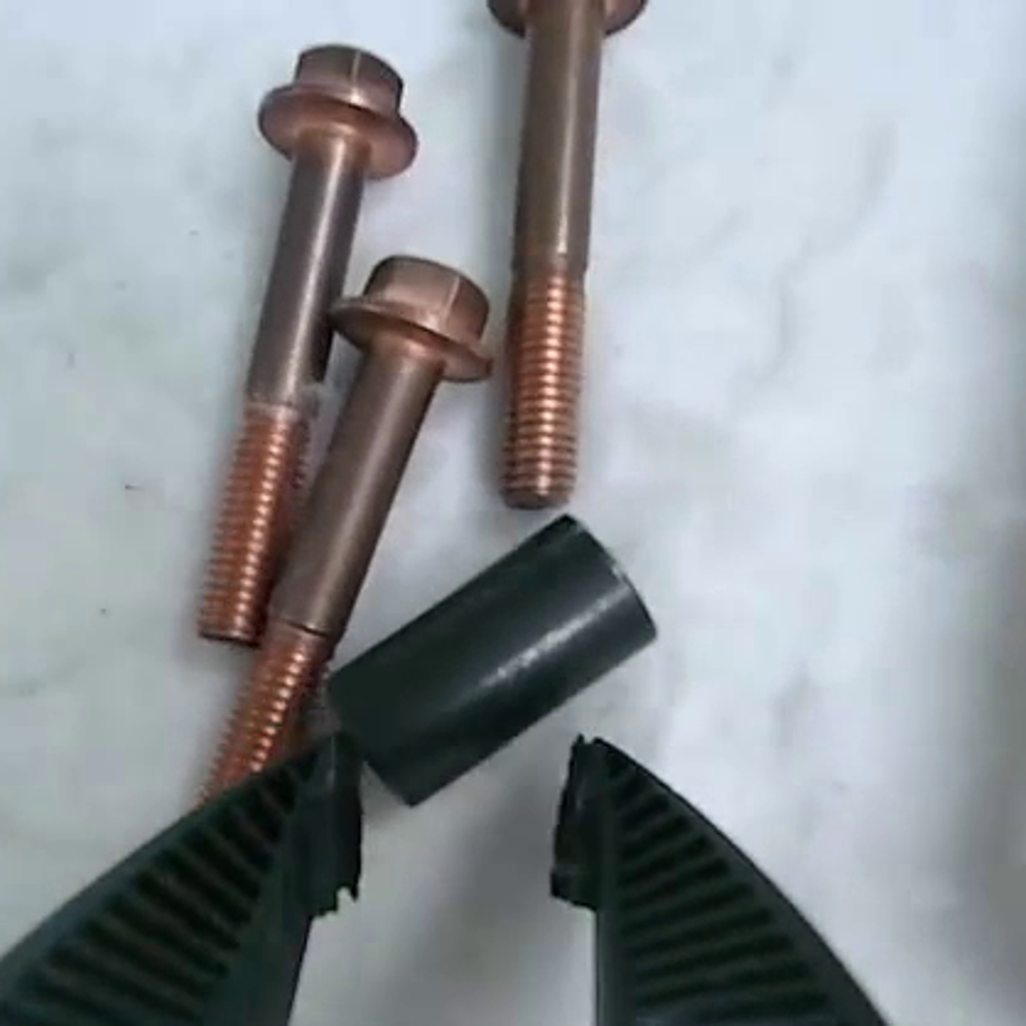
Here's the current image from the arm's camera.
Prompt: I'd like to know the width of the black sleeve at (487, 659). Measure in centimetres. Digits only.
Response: 1.9

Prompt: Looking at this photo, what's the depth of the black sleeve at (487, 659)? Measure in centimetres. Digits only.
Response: 13.7

